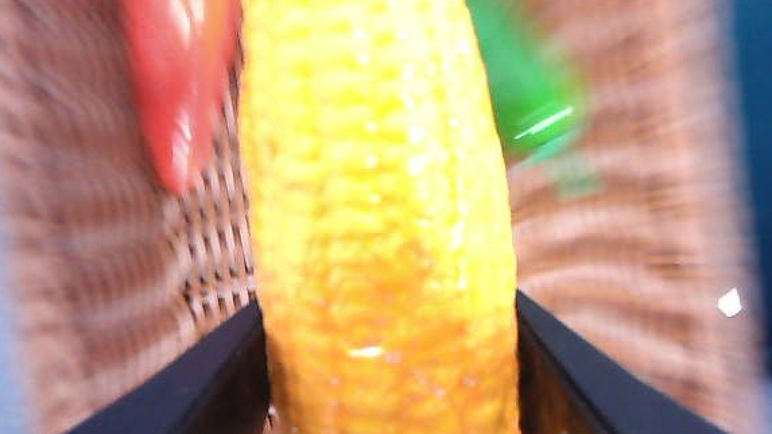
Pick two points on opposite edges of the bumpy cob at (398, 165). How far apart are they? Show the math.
Real span: about 4.2 cm
Edges: (246, 183), (503, 154)
Apparent span = sqrt((503 - 246)^2 + (183 - 154)^2) = 259 px
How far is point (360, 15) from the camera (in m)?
0.09
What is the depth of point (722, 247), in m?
0.19
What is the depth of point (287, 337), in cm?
9.0
